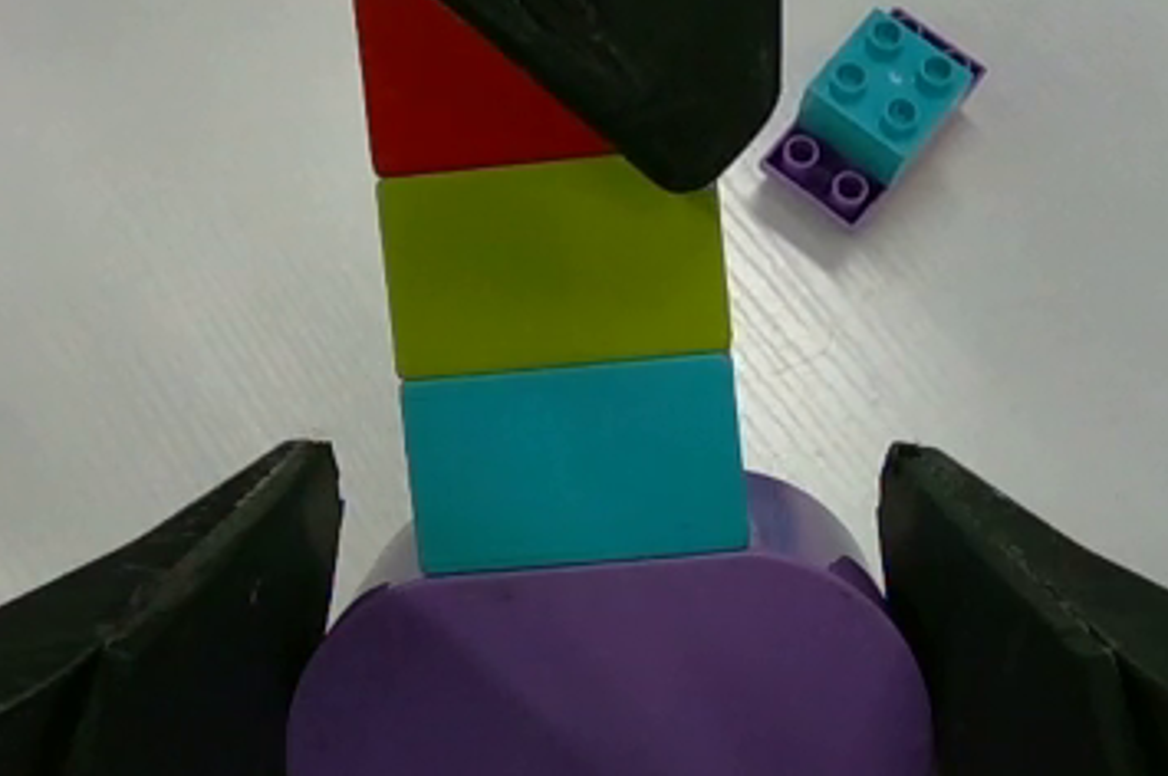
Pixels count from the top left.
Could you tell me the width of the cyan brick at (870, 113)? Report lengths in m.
0.032 m
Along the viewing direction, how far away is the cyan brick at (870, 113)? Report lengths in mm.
328 mm
